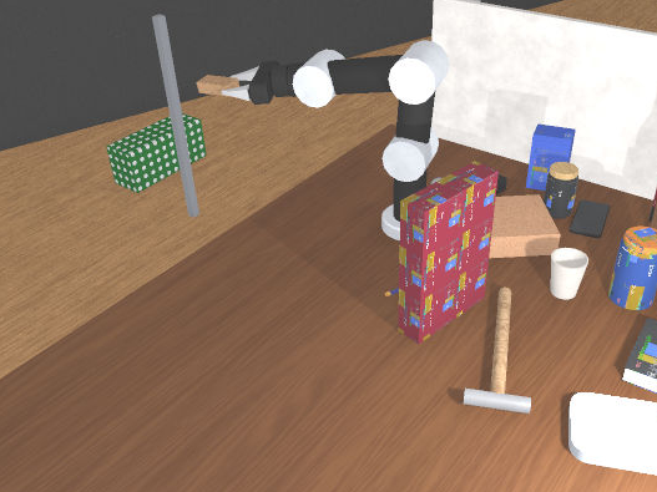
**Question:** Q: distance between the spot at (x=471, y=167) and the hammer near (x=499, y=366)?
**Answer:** approx. 1.2 ft

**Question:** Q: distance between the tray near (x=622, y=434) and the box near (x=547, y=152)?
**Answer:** approx. 2.6 ft

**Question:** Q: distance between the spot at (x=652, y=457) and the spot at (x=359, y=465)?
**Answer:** approx. 1.5 ft

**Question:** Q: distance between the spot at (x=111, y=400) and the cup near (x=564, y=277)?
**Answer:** approx. 2.9 ft

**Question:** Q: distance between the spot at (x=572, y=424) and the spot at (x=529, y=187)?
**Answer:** approx. 2.5 ft

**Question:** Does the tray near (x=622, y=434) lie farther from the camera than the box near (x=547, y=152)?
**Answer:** no

